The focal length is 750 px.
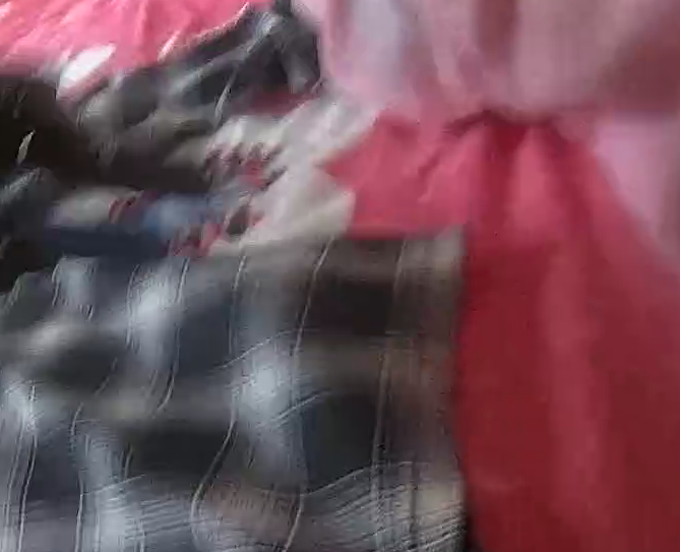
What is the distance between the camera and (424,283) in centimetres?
27.0

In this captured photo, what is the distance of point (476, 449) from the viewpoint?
211 millimetres

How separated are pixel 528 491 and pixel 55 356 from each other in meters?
0.217

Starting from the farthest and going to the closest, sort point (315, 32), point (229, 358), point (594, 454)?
point (315, 32) → point (229, 358) → point (594, 454)

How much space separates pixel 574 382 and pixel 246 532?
10.6cm

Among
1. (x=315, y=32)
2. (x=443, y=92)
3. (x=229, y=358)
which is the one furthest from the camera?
(x=315, y=32)

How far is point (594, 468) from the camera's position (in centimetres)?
19.3

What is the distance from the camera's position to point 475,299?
26.3 cm

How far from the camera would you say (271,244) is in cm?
33.1

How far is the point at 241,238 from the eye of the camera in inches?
13.63

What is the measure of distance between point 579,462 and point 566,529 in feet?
0.072

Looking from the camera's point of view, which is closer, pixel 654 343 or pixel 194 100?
pixel 654 343

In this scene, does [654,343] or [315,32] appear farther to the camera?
[315,32]

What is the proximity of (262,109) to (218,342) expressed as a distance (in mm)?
222

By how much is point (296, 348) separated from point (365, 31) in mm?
149

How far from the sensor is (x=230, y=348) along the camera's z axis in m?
0.275

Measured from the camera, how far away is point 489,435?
0.213m

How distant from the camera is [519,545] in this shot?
182mm

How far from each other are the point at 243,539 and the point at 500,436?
0.079 metres

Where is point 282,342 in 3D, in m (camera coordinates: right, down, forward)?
(-0.020, 0.022, 0.261)

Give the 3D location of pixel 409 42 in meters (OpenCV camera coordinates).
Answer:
(0.026, -0.099, 0.309)

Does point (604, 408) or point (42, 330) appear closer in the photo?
point (604, 408)

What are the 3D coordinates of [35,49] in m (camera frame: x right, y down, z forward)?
(-0.380, -0.292, 0.862)
